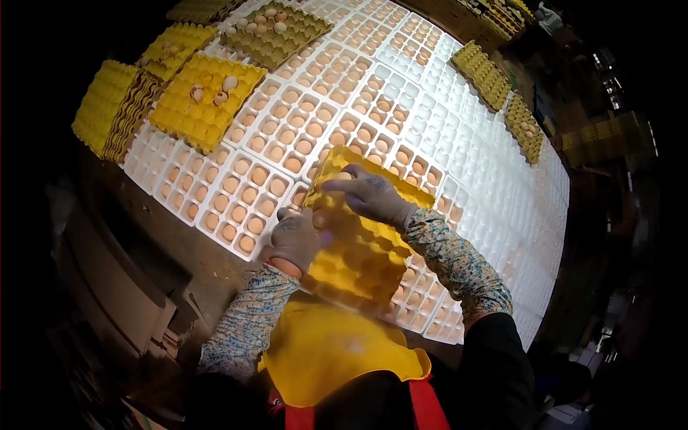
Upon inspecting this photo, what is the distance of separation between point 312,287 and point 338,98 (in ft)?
1.811

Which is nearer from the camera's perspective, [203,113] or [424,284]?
[203,113]

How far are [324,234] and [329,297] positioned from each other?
22.2 cm

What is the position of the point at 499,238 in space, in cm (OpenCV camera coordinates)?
(62.5, 11.5, 67.3)

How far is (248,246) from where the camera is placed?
550 millimetres

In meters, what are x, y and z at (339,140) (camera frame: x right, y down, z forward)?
(0.006, -0.188, 0.594)

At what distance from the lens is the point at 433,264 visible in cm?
35.0

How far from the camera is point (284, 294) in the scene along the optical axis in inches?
12.33

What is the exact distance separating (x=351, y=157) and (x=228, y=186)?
1.097 feet

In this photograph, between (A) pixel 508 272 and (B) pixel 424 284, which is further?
(A) pixel 508 272

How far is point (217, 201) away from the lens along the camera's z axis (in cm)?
53.3

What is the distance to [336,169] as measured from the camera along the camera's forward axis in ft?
1.581

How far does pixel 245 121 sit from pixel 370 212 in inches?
18.22

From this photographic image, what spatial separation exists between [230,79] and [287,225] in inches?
18.41

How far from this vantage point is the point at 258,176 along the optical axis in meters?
0.563

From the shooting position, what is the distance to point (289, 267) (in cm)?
32.0

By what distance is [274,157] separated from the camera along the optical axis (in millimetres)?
570

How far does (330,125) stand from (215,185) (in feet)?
1.152

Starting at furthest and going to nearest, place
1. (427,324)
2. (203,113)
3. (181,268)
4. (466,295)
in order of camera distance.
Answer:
(181,268)
(427,324)
(203,113)
(466,295)

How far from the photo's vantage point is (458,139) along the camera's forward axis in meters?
0.658

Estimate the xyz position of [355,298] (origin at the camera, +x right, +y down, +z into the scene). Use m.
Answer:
(0.046, 0.233, 0.535)

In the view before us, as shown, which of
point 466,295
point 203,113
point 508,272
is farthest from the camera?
point 508,272

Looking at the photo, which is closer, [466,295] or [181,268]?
[466,295]
